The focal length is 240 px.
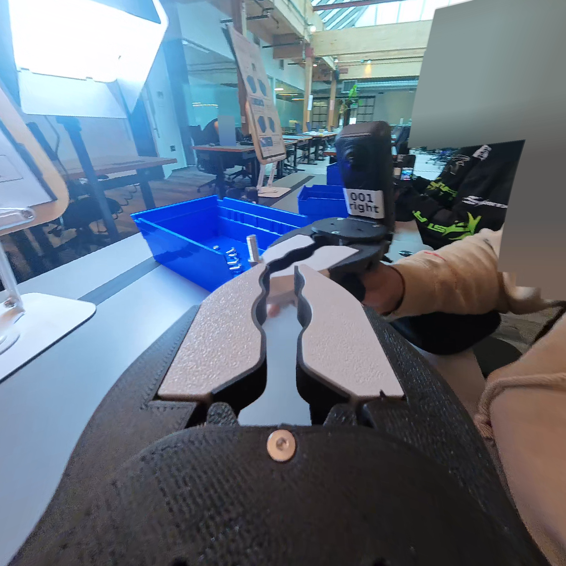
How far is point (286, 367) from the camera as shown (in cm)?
29.5

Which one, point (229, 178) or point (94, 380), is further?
point (229, 178)

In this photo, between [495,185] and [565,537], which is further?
[495,185]

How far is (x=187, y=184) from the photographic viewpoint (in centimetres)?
461.6

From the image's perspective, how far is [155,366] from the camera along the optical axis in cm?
7.1

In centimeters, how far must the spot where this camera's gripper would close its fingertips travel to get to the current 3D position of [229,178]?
528.5

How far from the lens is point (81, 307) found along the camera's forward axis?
0.382 m

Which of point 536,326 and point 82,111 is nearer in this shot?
point 82,111

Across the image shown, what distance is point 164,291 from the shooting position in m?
0.428

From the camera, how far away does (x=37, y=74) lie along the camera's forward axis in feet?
1.456

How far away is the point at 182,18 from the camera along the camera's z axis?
14.562 ft

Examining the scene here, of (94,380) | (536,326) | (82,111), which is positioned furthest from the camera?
(536,326)

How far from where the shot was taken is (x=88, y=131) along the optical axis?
3.533 meters

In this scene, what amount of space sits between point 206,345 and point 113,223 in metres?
0.759

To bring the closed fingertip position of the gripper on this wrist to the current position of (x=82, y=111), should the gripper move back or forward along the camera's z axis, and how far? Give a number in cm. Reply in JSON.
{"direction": "forward", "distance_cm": 34.5}

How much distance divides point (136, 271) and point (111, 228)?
0.920ft

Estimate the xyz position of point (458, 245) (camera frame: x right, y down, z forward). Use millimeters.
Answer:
(241, -51, 325)

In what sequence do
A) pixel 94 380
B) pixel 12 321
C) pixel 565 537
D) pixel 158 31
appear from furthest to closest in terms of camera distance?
1. pixel 158 31
2. pixel 12 321
3. pixel 94 380
4. pixel 565 537

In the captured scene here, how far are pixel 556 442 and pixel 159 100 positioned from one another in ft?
22.181

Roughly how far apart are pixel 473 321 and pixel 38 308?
25.92 inches

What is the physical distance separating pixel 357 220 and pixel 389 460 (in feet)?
0.733

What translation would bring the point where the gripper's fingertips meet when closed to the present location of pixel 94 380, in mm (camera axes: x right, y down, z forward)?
(-220, 122, 133)

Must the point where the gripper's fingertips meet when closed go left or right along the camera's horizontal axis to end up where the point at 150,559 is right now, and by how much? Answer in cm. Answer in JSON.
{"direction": "left", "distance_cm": 2.0}

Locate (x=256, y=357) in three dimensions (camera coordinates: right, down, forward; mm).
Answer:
(-8, 23, 74)

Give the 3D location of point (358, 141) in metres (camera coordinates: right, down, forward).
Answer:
(0.061, -0.115, 0.192)

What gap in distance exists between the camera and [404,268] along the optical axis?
0.903 feet

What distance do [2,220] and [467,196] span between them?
3.379ft
